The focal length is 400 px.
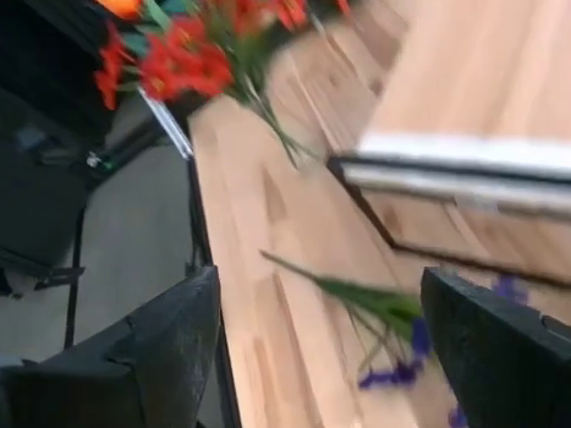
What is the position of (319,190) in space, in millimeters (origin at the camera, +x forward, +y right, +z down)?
(544, 47, -33)

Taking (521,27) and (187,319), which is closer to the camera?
(187,319)

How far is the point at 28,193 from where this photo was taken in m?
2.420

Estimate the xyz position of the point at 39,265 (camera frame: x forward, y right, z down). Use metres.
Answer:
(2.480, -1.541, 0.325)

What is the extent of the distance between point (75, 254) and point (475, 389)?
2.914 metres

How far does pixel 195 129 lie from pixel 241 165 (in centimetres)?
19.5

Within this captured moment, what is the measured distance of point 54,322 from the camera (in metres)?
2.388

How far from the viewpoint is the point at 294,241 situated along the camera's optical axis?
52.7 centimetres

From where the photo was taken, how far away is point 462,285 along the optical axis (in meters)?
0.091

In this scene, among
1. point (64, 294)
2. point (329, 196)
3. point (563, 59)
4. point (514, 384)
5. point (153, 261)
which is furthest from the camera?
point (64, 294)

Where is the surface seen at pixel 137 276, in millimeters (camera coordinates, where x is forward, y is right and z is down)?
(2175, -811, 345)

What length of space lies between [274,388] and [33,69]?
108.33 inches

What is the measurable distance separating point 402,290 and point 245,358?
20.9 centimetres

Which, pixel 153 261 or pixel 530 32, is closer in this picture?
pixel 530 32

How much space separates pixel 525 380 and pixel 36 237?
9.295 feet

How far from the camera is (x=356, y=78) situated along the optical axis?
0.610 m

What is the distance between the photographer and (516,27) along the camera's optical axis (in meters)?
0.315

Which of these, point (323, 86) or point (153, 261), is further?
point (153, 261)

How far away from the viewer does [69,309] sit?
236.0cm

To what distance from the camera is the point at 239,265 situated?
0.560 m

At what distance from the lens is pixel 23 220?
7.803 feet

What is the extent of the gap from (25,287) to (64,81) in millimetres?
1398

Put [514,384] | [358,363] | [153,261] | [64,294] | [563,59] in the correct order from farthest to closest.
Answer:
1. [64,294]
2. [153,261]
3. [358,363]
4. [563,59]
5. [514,384]
